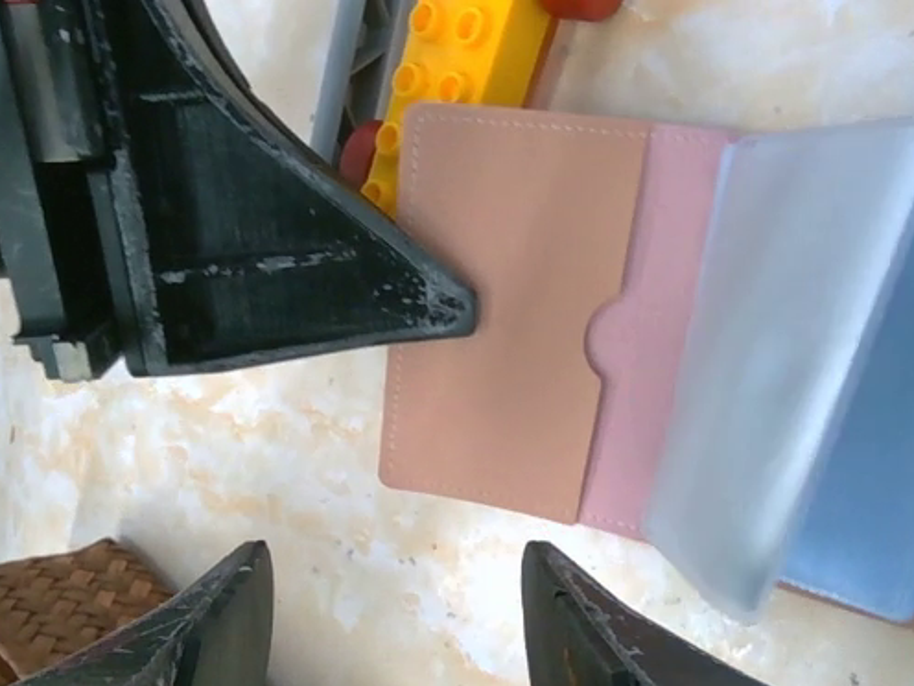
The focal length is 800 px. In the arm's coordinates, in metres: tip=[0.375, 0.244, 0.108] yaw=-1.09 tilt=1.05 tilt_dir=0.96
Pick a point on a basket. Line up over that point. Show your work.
Basket: at (13, 613)
Where the gripper would land: (591, 528)
Offset right in the image ≈ -0.215 m
Offset up in the image ≈ -0.042 m
Image right, in the arm's axes = (cos(yaw), sin(yaw)) = (cos(-1.09), sin(-1.09)) = (0.462, -0.887)
Image up, in the arm's axes = (-sin(yaw), cos(yaw)) = (0.887, 0.462)
Move = offset right × image right + offset up × image up = -0.215 × (0.462, -0.887) + (-0.042) × (0.887, 0.462) = (-0.137, 0.171) m
Goal = tip + move = (0.375, 0.244) + (-0.137, 0.171) = (0.238, 0.415) m
Length of the move = √((-0.137)² + 0.171²) = 0.219 m
Already lined up (within 0.02 m)? 0.219 ≥ 0.02, so no
